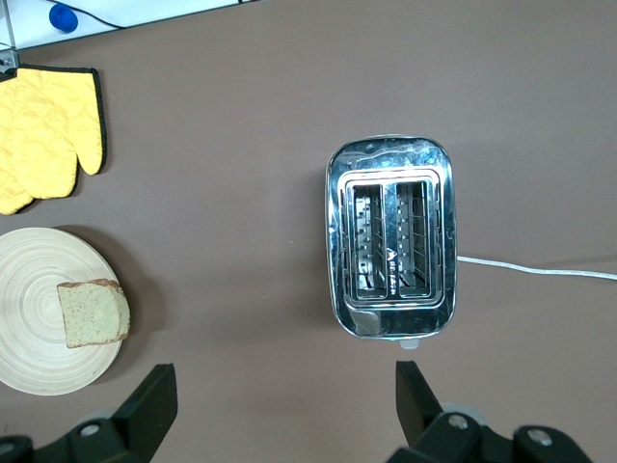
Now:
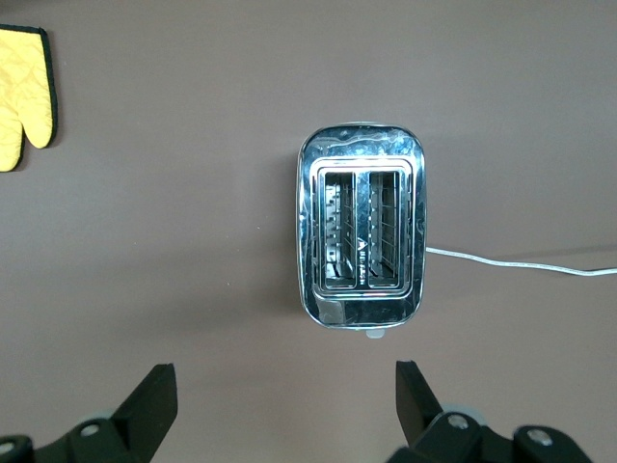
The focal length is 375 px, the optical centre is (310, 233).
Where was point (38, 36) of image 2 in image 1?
[90, 75]
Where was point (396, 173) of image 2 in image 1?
[423, 183]
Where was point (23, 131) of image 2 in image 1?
[77, 160]
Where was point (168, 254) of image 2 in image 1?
[206, 269]
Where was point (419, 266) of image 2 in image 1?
[451, 275]
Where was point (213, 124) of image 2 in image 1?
[246, 145]
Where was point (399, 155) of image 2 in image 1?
[425, 165]
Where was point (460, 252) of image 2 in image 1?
[496, 260]
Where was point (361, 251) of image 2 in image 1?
[390, 261]
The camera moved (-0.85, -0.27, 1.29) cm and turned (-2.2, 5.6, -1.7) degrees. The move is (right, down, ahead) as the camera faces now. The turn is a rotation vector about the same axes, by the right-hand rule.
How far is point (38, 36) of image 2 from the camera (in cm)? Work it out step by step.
Same point in image 1: (90, 75)
Lens distortion: small
Corrected for the turn = (90, 75) rotated by (2.2, -5.6, 1.7) degrees = (38, 39)
Shift in y = 39 - 36 = 3 px, too small to triangulate
Depth: about 57.7 cm
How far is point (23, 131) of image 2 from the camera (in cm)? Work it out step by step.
Same point in image 1: (77, 160)
Lens distortion: small
Corrected for the turn = (77, 160) rotated by (2.2, -5.6, 1.7) degrees = (23, 131)
Shift in x = 23 - 23 = 0 px, too small to triangulate
Depth: about 59.5 cm
